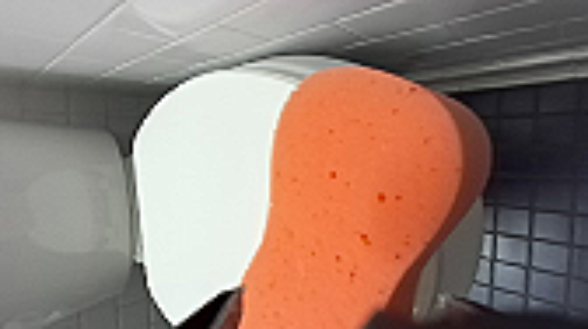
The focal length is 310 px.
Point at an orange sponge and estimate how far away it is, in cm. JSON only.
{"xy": [379, 166], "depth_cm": 14.9}
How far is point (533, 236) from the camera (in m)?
0.52
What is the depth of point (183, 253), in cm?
41.8
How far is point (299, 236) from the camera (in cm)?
18.6
